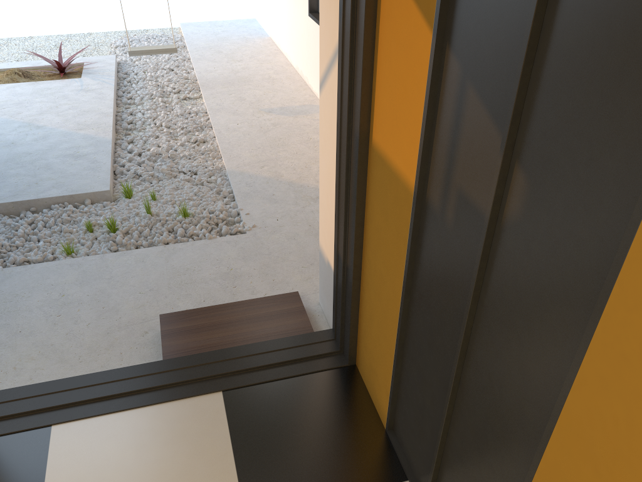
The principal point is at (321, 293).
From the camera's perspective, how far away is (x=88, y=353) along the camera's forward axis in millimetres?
2654

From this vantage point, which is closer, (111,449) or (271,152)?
(111,449)

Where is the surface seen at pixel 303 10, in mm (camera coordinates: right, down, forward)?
(-175, -2767, 5418)

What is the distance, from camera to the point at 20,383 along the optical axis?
98.5 inches

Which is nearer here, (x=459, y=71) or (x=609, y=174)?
(x=609, y=174)

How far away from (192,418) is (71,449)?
17.8 inches

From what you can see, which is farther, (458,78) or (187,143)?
(187,143)

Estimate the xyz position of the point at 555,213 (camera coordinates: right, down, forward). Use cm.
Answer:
(41, -14, 98)

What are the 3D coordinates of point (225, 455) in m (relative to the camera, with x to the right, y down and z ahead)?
(-0.35, 0.60, 2.05)

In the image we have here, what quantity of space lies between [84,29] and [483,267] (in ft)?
36.9

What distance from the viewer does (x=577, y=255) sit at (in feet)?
3.08

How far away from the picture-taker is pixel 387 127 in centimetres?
162

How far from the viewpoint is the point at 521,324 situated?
3.74ft

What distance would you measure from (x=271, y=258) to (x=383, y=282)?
1.49 metres

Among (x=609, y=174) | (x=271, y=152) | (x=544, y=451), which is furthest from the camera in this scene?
(x=271, y=152)

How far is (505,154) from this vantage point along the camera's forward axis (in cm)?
107

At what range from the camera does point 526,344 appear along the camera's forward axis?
3.73ft

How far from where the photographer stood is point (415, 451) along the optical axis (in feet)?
6.28

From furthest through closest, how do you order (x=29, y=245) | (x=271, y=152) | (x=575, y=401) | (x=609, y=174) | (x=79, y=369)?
(x=271, y=152) > (x=29, y=245) > (x=79, y=369) > (x=575, y=401) > (x=609, y=174)

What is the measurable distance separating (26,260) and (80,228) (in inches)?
16.2

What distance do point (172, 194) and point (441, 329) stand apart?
2.86 m

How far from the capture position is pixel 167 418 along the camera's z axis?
219cm

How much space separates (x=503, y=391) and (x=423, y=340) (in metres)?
0.43
